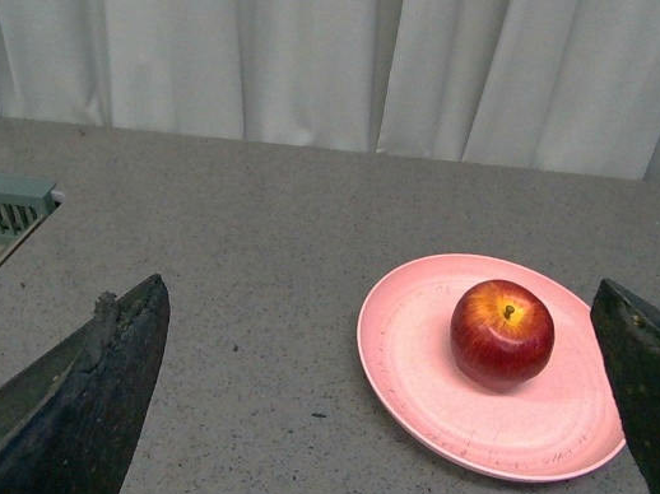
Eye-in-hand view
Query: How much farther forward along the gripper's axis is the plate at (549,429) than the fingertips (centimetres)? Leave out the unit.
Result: 16.5
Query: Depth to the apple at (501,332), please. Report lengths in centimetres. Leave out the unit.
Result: 38.2
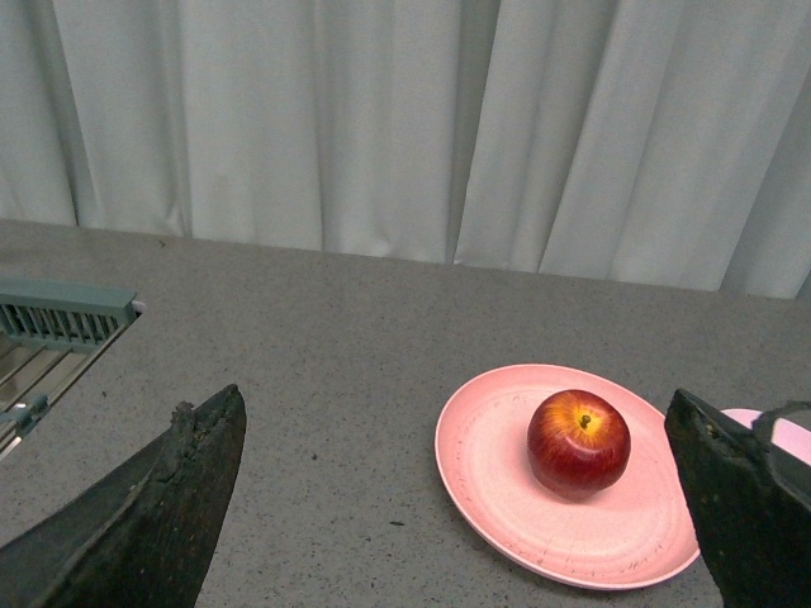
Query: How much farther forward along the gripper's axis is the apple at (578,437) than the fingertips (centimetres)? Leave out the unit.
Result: 20.7
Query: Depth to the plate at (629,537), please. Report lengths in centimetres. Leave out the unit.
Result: 38.5
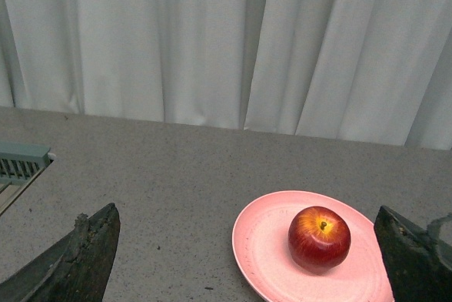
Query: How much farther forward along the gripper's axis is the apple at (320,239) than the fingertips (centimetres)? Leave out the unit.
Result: 20.2
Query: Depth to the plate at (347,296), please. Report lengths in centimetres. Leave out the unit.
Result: 38.3
